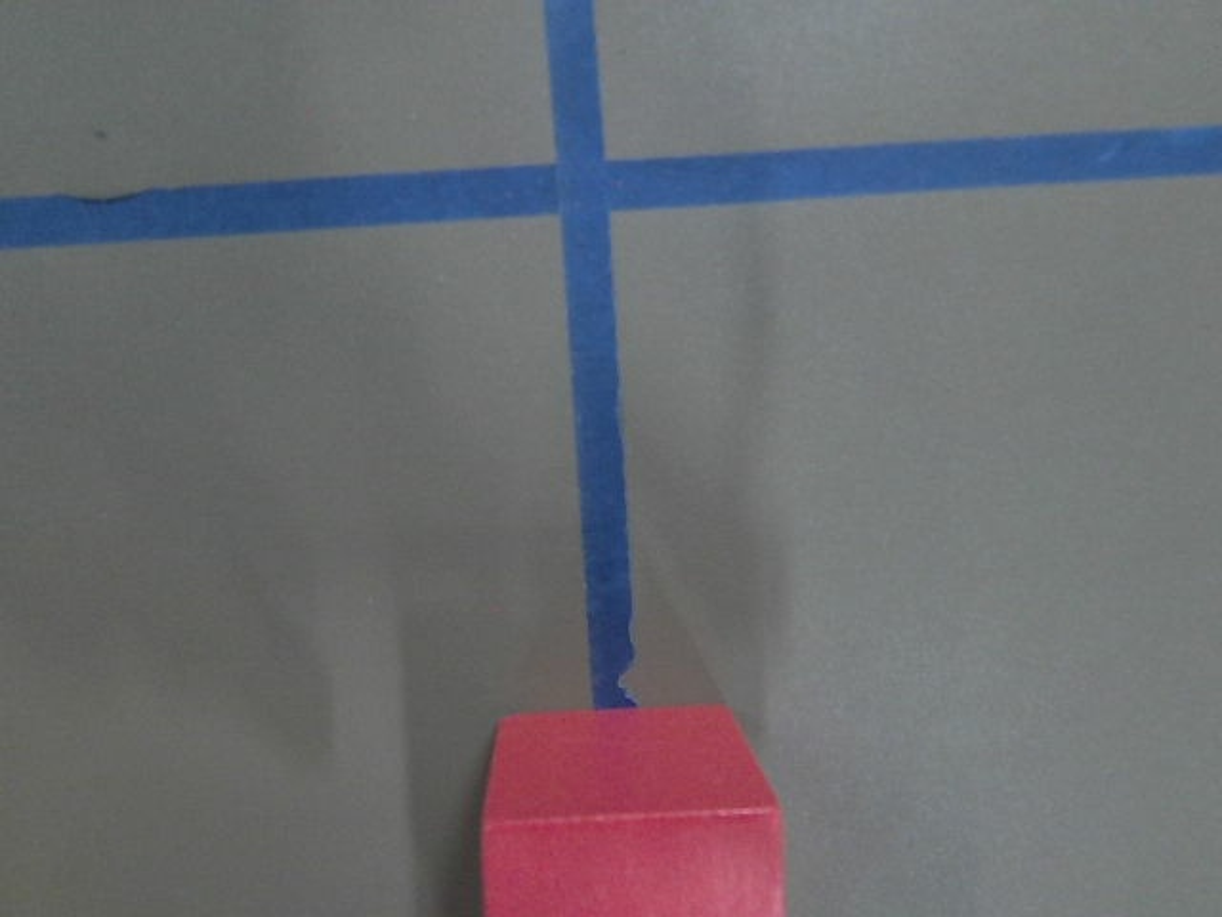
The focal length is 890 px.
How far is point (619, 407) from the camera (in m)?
0.19
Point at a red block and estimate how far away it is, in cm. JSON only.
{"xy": [621, 812], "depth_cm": 14.7}
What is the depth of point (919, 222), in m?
0.18
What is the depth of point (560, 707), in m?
0.19
